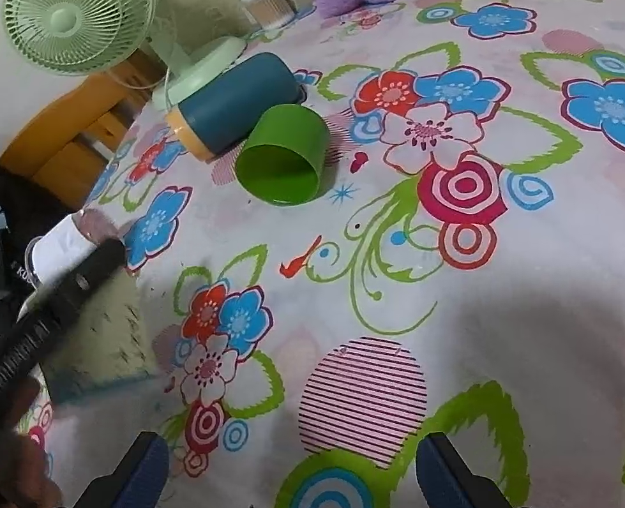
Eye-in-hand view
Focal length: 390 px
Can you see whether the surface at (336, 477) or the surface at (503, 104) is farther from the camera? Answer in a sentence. In terms of distance to the camera, between the surface at (336, 477) and the surface at (503, 104) the larger belongs to the surface at (503, 104).
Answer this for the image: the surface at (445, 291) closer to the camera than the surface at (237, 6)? yes
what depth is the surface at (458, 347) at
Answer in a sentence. From the look of it, the surface at (458, 347) is 151mm from the camera.
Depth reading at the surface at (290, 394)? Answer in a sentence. Relative to the camera, the surface at (290, 394) sits at a depth of 174mm.
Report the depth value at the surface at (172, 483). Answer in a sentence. From the look of it, the surface at (172, 483) is 172mm from the camera.
